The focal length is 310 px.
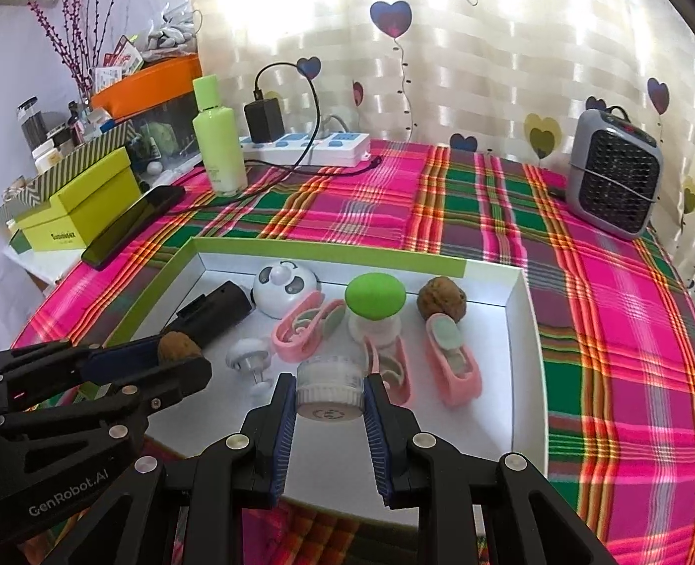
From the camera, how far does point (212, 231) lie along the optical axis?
0.932 ft

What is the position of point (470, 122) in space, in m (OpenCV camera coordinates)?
(0.193, -0.250, 0.401)

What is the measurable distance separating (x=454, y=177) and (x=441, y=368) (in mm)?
274

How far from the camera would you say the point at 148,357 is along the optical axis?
0.137 meters

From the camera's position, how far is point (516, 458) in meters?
0.063

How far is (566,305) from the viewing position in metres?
0.186

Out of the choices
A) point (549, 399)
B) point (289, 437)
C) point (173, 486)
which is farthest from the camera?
point (549, 399)

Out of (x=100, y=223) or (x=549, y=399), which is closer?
(x=549, y=399)

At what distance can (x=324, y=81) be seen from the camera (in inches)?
17.98

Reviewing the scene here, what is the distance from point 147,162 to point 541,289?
2.143 feet

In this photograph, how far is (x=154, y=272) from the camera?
0.249m

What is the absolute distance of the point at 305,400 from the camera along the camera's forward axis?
0.338ft

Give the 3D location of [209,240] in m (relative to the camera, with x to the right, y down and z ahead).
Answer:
(-0.104, -0.034, 0.214)

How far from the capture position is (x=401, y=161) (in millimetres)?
379

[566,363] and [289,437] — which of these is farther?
[566,363]

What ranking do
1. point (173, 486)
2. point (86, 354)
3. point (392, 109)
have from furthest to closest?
point (392, 109), point (86, 354), point (173, 486)

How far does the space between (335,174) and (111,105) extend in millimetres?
489

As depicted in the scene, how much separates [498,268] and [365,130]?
39.3 centimetres

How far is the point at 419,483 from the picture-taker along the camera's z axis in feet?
0.207

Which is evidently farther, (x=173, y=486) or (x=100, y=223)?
(x=100, y=223)

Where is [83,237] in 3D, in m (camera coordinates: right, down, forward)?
(-0.368, -0.073, 0.307)

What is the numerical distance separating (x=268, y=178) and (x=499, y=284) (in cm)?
30.5

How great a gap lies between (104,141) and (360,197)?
1.361 ft
